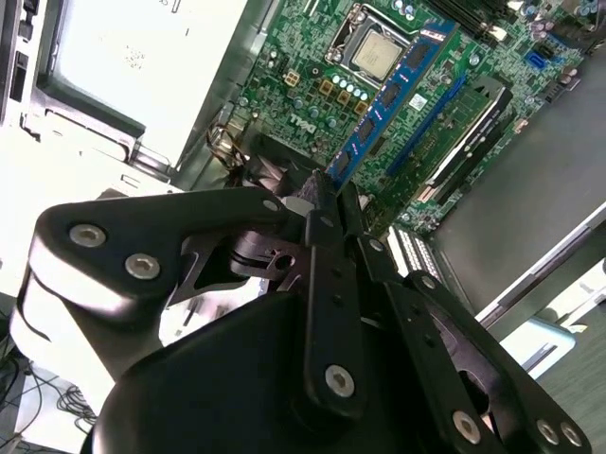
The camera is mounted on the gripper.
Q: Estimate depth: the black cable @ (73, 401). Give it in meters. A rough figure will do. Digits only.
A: 1.77
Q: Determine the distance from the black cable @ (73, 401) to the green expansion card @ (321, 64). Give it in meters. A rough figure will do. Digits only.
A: 2.07
